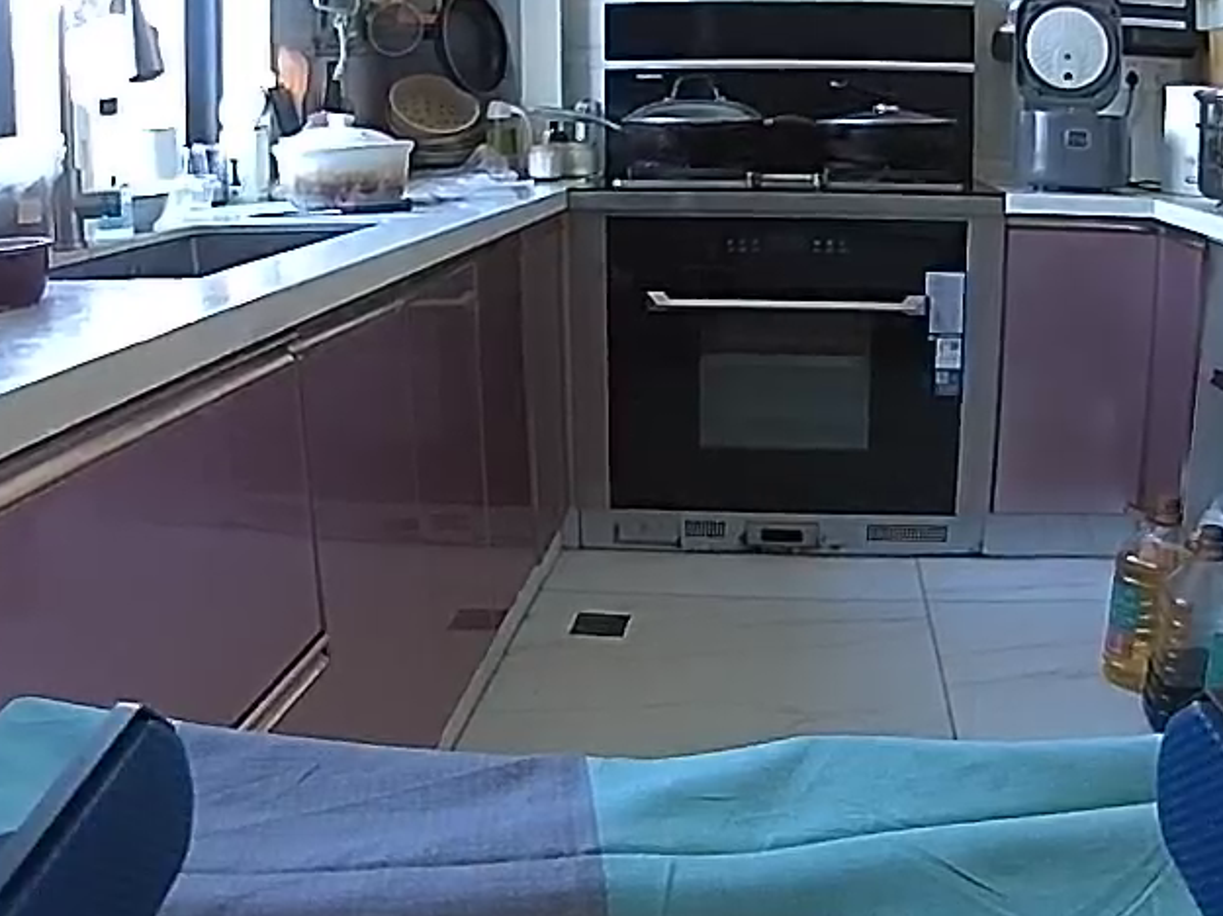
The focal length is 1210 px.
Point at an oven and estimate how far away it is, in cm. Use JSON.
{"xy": [785, 378], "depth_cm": 256.7}
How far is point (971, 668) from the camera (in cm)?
208.9
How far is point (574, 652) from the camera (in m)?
2.17
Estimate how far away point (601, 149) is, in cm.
283.7
